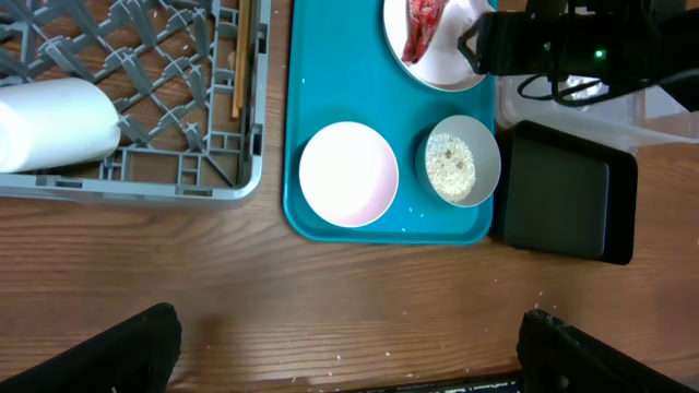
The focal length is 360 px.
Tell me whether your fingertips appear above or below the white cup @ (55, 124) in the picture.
below
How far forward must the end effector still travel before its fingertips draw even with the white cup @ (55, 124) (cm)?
19.4 cm
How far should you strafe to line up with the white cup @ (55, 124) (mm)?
left 226 mm
